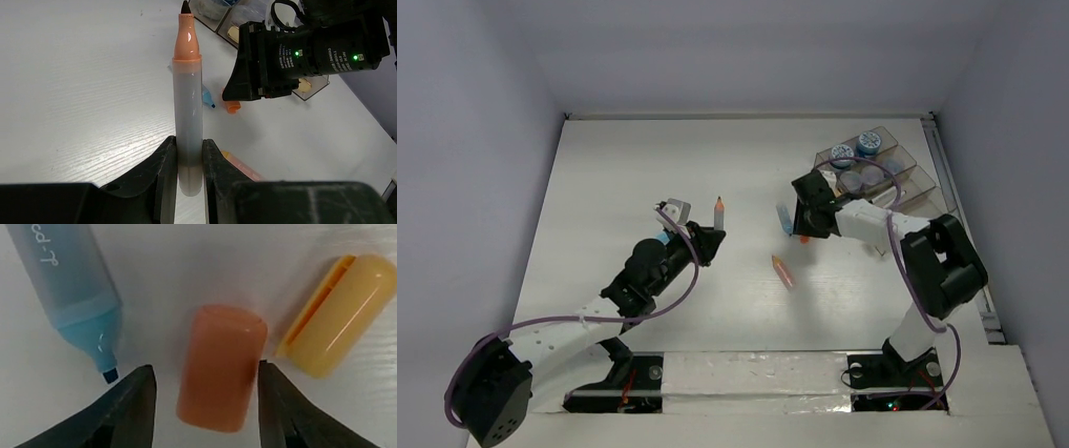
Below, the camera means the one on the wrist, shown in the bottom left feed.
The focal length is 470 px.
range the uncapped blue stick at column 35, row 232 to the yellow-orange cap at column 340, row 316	9.6 centimeters
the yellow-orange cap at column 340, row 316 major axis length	4.2 centimeters
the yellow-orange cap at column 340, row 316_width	1.9 centimeters
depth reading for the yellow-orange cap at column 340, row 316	14.1 centimeters
